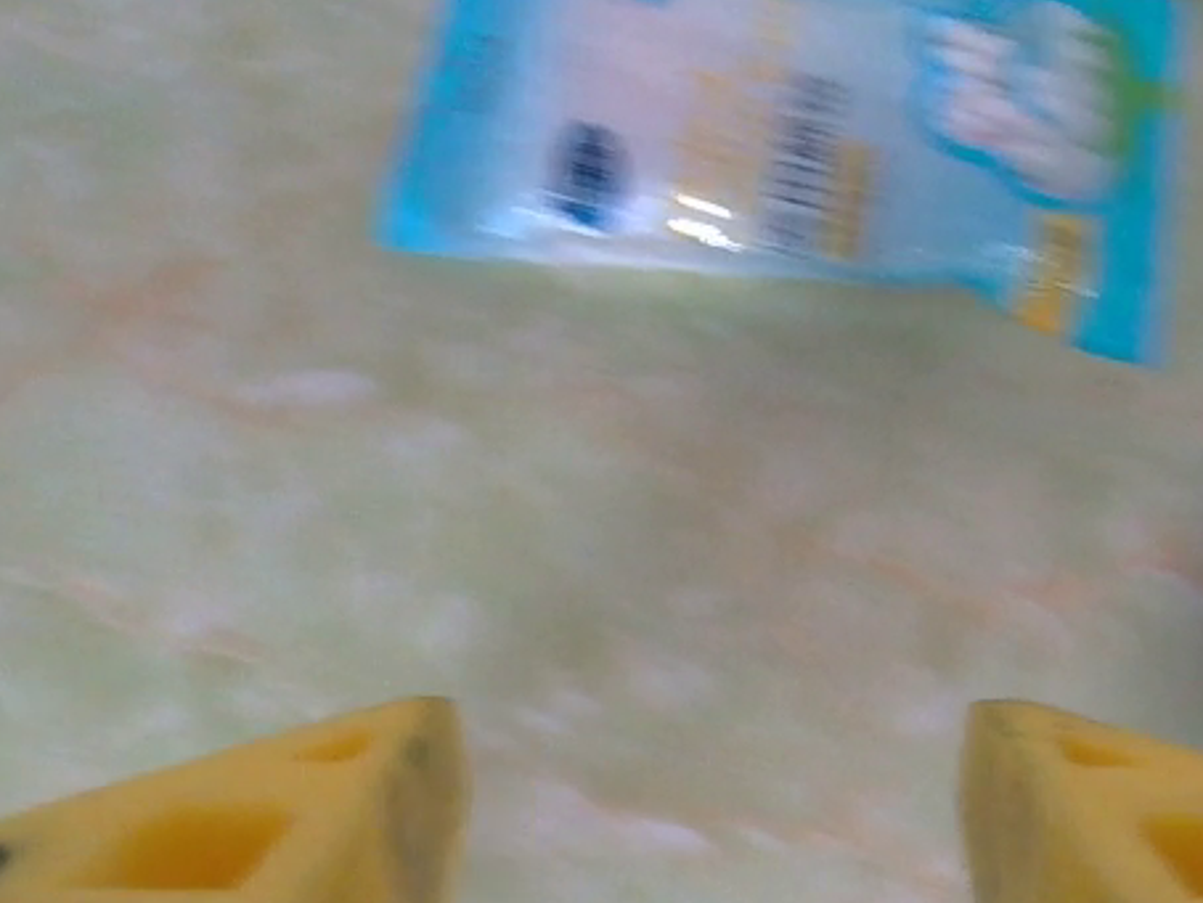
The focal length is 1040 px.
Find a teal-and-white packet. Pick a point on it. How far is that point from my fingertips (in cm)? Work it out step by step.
Where the fingertips would meet: at (711, 687), depth ~ 9.5 cm
Teal-and-white packet: at (780, 165), depth ~ 23.1 cm
Ahead = object depth - fingertip depth = 23.1 - 9.5 = 13.6 cm
Right of the fingertips ~ 1.7 cm
Down from the fingertips ~ -7.3 cm
Distance = sqrt(ahead**2 + right**2 + down**2) = sqrt(13.6**2 + 1.7**2 + (-7.3)**2) = 15.5 cm
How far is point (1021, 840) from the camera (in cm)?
7.9
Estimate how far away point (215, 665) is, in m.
0.223
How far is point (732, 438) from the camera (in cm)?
23.7
